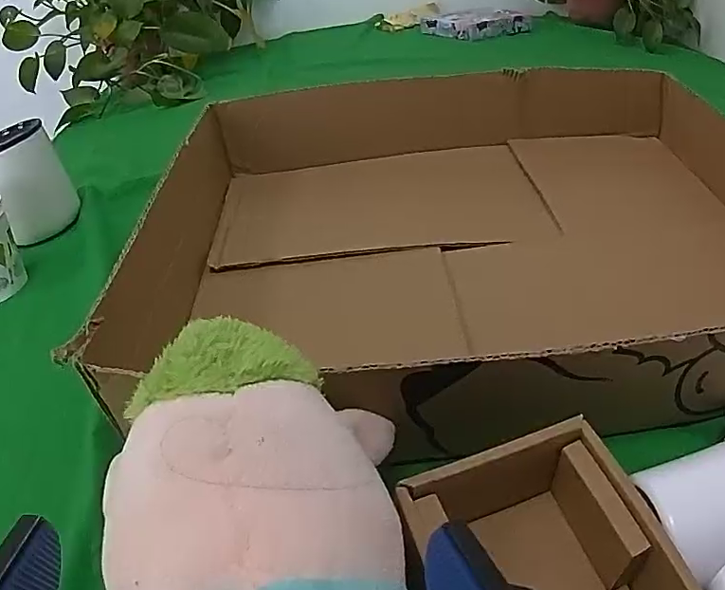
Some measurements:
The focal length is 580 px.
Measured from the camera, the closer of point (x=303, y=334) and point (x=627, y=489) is point (x=627, y=489).
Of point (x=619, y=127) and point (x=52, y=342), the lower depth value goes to point (x=52, y=342).
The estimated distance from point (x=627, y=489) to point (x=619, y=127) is 0.387 metres.
